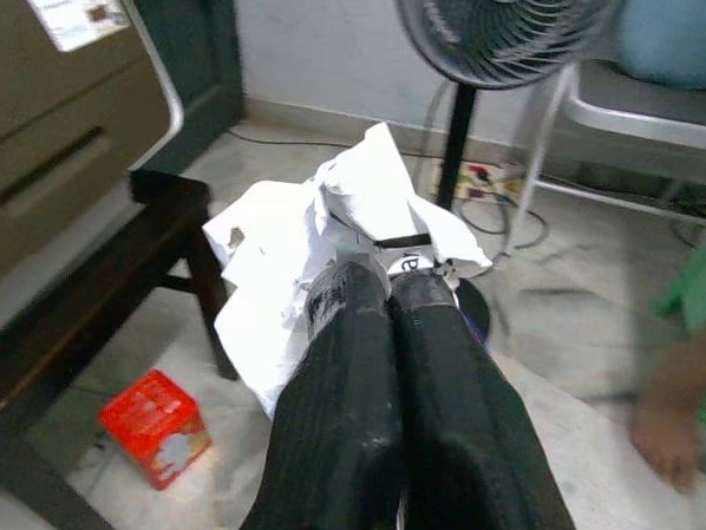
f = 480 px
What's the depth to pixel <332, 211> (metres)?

0.112 m

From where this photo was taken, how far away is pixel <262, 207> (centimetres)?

12.9 cm

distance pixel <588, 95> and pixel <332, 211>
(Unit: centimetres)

104.0 cm

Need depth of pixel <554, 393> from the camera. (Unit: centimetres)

91.2 cm

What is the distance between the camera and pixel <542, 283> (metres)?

1.117 m

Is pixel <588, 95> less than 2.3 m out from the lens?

yes

